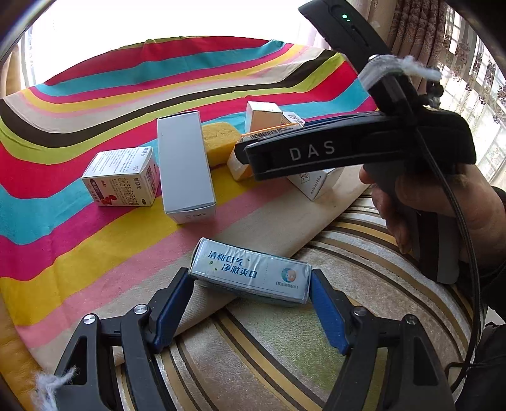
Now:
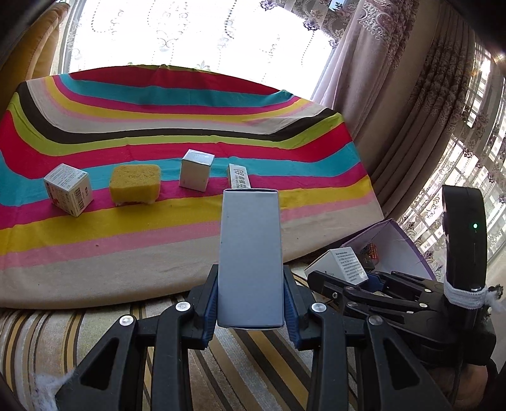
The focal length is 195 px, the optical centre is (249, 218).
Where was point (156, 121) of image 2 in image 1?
[166, 93]
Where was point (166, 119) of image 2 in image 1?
[175, 89]
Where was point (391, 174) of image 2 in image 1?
hidden
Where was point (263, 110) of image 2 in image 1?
[262, 61]
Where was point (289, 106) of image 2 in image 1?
[286, 53]
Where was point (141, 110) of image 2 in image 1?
[141, 88]
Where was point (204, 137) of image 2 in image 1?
[228, 94]
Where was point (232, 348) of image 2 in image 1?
[396, 259]
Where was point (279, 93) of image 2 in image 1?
[270, 43]
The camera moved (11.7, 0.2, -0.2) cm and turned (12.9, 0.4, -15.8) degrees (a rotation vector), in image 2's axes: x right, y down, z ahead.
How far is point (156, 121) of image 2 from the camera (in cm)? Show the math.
Match in image 1: (166, 93)
Lens distortion: too large to triangulate
Depth ~ 40.8 cm
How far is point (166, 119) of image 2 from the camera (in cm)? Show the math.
Match in image 1: (175, 89)
Lens distortion: too large to triangulate
Depth ~ 43.4 cm
